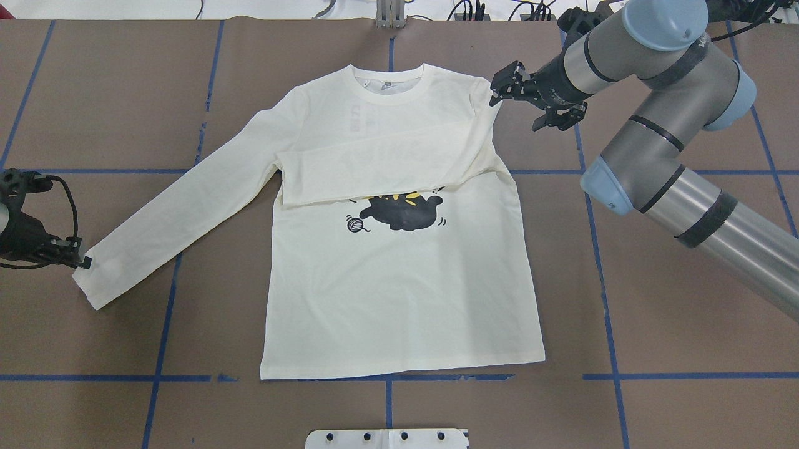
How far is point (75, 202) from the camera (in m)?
0.86
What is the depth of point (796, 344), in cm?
78.9
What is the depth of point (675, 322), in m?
0.80
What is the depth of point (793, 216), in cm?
87.3
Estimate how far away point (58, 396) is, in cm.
73.6
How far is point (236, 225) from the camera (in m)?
0.86
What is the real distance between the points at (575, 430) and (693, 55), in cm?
58.8
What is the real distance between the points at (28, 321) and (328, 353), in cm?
54.2
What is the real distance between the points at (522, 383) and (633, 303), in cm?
26.2
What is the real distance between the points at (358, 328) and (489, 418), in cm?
27.1
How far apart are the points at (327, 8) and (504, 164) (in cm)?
69.7
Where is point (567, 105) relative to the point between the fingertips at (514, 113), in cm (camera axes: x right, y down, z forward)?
4.4, 2.2, -12.9
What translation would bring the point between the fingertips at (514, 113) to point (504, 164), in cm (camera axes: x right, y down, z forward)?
1.1, 7.4, 12.3
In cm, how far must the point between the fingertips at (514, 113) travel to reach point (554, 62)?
15.9
